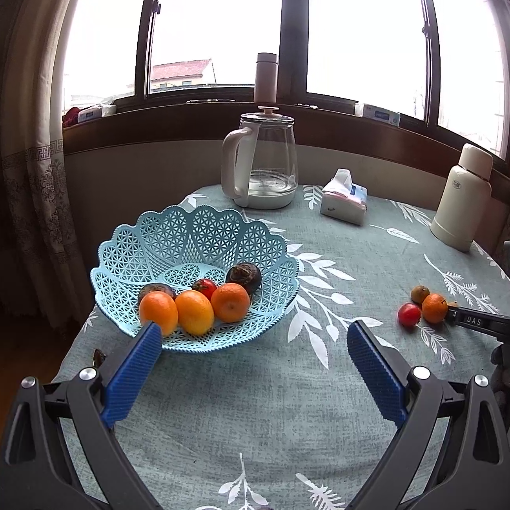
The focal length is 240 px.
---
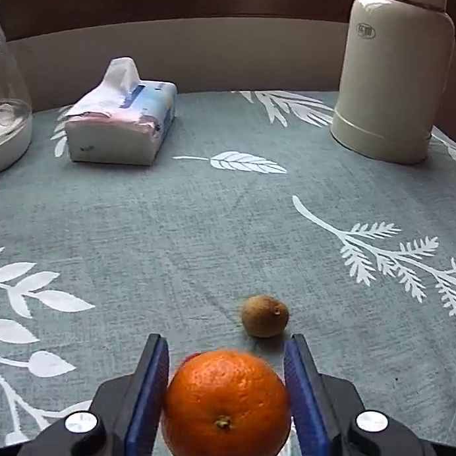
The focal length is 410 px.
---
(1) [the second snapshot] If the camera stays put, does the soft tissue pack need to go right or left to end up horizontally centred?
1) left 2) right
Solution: 2
